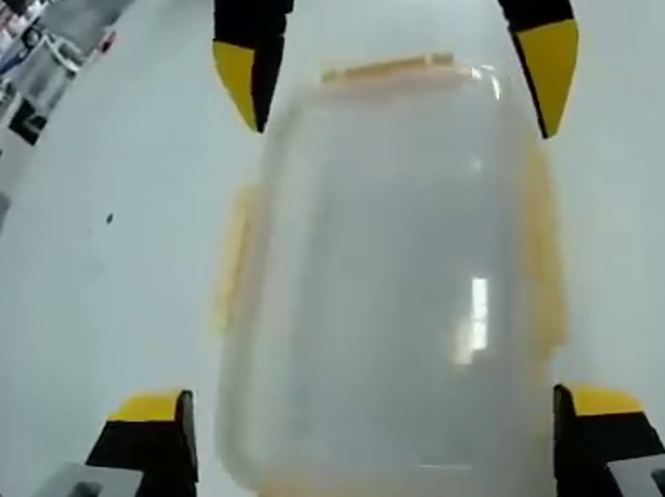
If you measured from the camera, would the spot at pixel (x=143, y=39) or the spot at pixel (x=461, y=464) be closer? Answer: spot at pixel (x=461, y=464)
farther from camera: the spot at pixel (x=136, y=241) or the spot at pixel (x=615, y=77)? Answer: spot at pixel (x=136, y=241)
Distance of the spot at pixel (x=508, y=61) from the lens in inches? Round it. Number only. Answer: 8
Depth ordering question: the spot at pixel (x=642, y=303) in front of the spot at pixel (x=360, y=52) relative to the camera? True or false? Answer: true
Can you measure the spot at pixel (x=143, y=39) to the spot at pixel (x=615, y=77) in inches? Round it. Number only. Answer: 29
